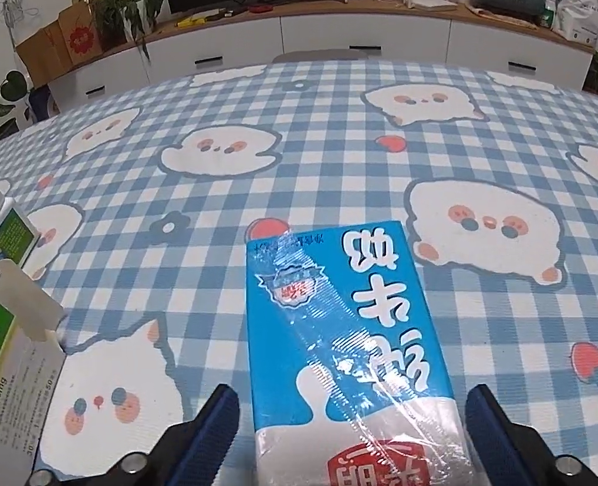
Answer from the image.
Estimate depth: the spot at pixel (x=110, y=368).
[a] 16.6 cm
[b] 9.6 cm
a
What's the spatial distance between the spot at pixel (x=114, y=323) and the spot at pixel (x=434, y=441)?
[a] 8.5 cm
[b] 17.5 cm
[c] 74.2 cm
[d] 36.0 cm
b
Which is farther away in this picture, the spot at pixel (x=554, y=138) or the spot at pixel (x=434, y=441)?
[a] the spot at pixel (x=554, y=138)
[b] the spot at pixel (x=434, y=441)
a
Say how much deeper the spot at pixel (x=520, y=139) sits than the spot at pixel (x=114, y=323).
[a] 4.5 cm
[b] 6.8 cm
b
